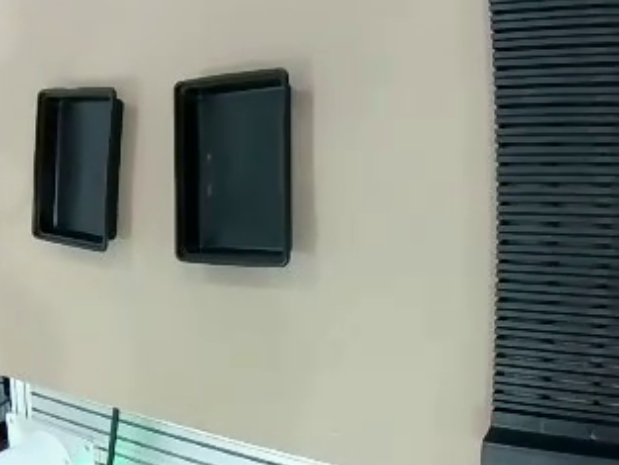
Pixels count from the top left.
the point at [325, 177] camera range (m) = 0.677
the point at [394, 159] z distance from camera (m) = 0.641
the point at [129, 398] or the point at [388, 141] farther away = point at [129, 398]
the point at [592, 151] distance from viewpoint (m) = 0.531
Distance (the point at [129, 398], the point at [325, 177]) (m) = 0.381
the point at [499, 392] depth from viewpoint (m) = 0.579
